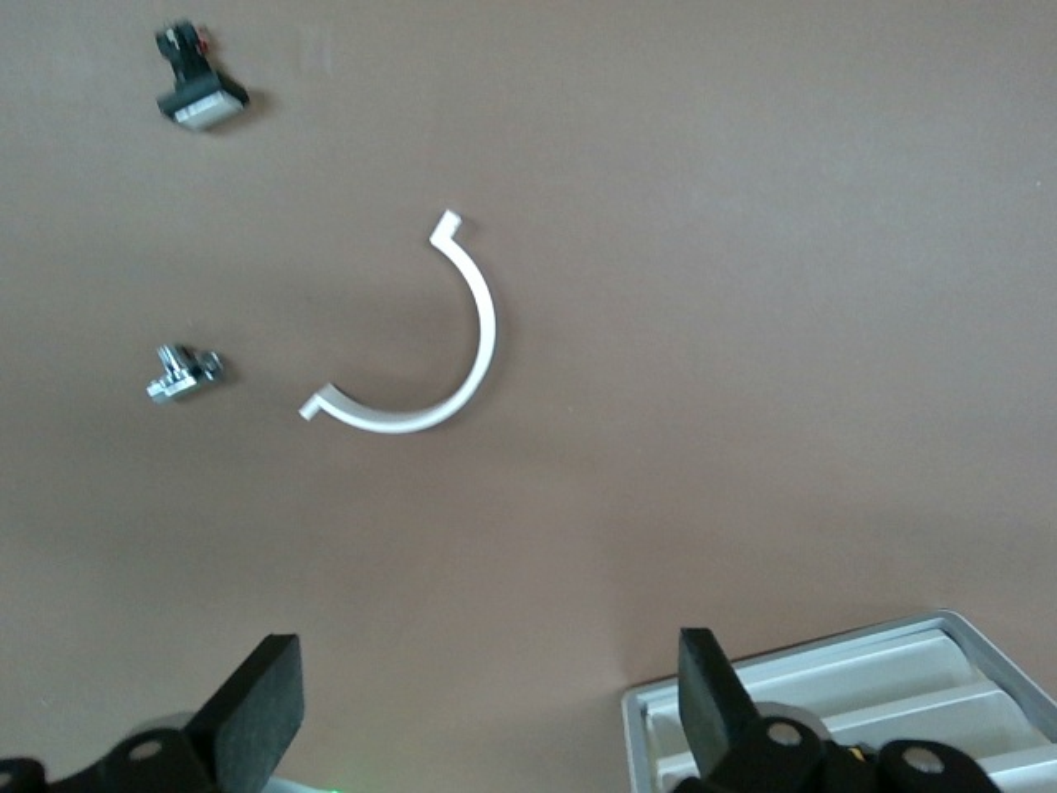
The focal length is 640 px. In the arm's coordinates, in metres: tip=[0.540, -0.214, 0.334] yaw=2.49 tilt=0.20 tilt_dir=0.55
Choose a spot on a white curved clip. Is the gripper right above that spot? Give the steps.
White curved clip: pixel (327, 400)
Where the gripper would land: (551, 364)
Gap right in the image ≈ -0.172 m
Gap up in the image ≈ -0.024 m
Image right, in the arm's axes = (cos(yaw), sin(yaw)) = (cos(2.49), sin(2.49)) = (-0.795, 0.606)
Image up, in the arm's axes = (-sin(yaw), cos(yaw)) = (-0.606, -0.795)
Move = gap right × image right + gap up × image up = -0.172 × (-0.795, 0.606) + (-0.024) × (-0.606, -0.795) = (0.151, -0.085) m
Goal = tip + move = (0.540, -0.214) + (0.151, -0.085) = (0.691, -0.299) m
Length of the move = √(0.151² + (-0.085)²) = 0.173 m
Lined up (within 0.02 m)? 0.173 ≥ 0.02, so no
